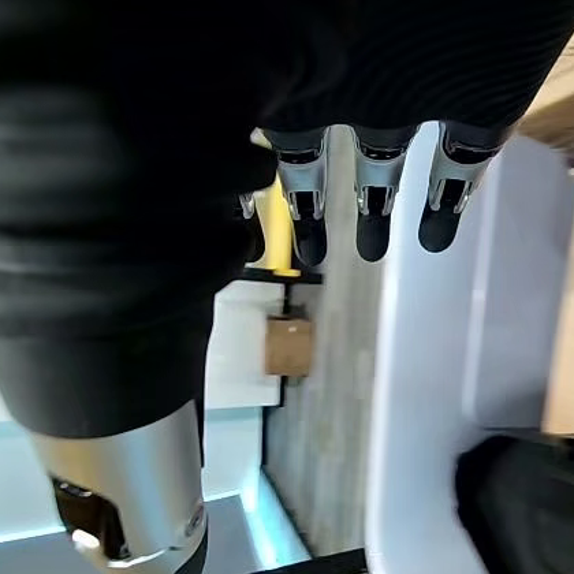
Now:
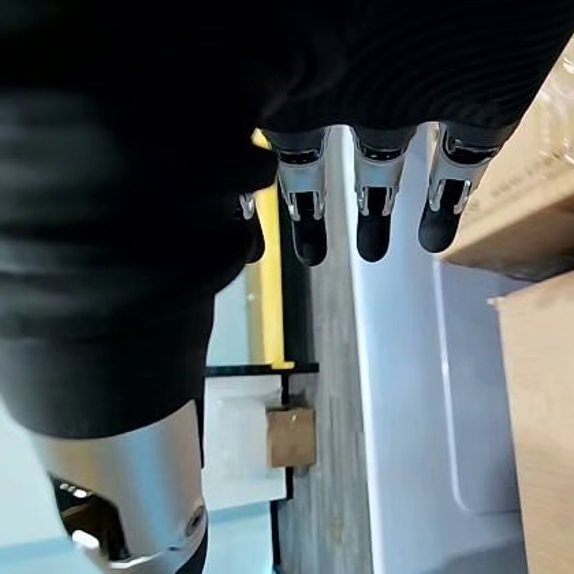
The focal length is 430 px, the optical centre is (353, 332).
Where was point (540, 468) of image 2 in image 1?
out of view
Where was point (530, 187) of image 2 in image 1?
out of view
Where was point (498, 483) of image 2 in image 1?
[516, 404]
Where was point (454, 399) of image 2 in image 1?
[485, 308]
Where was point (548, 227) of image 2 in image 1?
out of view
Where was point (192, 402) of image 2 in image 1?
on the gripper
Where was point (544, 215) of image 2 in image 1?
out of view
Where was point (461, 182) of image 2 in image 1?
on the gripper
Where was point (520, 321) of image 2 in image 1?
out of view
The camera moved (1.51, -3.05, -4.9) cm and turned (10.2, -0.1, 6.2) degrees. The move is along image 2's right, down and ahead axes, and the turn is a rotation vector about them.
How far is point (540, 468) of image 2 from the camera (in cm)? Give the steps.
Same point in image 1: out of view, so can't triangulate
Estimated depth ≈ 33.2 cm
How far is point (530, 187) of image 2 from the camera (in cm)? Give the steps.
Same point in image 1: out of view, so can't triangulate
Estimated depth ≈ 27.1 cm
